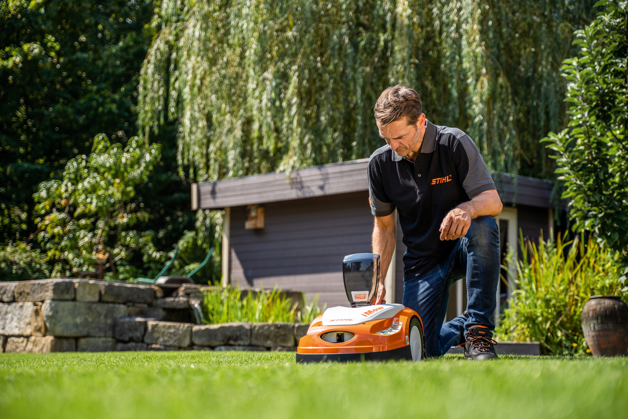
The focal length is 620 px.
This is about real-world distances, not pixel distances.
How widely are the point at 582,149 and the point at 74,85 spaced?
1395 centimetres

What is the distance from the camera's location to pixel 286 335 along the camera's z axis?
6.15 metres

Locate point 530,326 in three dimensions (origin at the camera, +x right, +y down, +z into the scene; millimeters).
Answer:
(1937, 1047, 5590)

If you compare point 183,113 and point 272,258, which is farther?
point 183,113

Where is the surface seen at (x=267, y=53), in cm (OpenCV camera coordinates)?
(-67, -223, 895)

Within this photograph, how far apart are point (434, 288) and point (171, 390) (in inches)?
83.6

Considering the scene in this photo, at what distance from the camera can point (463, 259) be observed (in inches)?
133

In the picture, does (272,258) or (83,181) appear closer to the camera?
(272,258)

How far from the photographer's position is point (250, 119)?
9.73m

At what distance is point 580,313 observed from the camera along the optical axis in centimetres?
537

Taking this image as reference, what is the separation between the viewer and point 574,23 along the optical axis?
892 cm

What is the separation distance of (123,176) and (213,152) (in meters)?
2.27

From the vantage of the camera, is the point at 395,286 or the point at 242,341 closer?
the point at 242,341

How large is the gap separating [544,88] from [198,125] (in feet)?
16.7

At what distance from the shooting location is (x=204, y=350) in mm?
6199

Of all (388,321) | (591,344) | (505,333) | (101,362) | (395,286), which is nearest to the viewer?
(388,321)

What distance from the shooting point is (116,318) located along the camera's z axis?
7.02 m

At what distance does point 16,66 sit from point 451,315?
36.1ft

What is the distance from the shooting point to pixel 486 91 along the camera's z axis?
24.7 ft

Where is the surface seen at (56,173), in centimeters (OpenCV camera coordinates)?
(-584, -83, 1417)

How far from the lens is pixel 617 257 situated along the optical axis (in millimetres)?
5266

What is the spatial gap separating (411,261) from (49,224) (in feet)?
30.5

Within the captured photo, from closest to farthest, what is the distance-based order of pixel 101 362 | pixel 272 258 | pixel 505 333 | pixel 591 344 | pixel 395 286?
pixel 101 362 < pixel 591 344 < pixel 505 333 < pixel 395 286 < pixel 272 258
